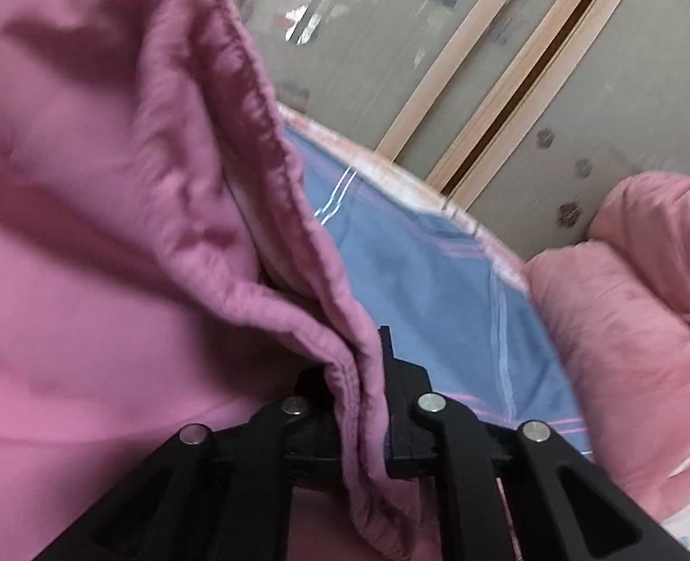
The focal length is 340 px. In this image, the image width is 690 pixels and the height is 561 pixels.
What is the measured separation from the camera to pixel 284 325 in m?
0.08

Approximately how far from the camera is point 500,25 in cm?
53.6

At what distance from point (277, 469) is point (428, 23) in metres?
0.78

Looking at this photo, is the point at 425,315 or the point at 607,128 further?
the point at 607,128

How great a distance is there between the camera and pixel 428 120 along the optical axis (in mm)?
710

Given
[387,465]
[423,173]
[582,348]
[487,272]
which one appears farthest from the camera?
[423,173]

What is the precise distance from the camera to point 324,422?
0.251ft

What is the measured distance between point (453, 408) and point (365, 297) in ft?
0.99

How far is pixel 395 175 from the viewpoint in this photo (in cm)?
67.9

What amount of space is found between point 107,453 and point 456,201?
83.9 cm

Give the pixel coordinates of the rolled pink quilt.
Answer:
(669,312)

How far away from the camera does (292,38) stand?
612mm

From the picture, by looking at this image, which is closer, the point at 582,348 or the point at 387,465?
the point at 387,465

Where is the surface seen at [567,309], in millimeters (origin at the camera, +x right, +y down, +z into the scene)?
(384, 58, 499)

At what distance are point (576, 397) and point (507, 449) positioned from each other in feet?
1.56

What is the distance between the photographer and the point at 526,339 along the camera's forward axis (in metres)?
0.46

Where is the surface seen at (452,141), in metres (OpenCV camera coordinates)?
(0.255, -0.330, 0.731)

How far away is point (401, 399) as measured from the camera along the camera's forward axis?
8.2 cm
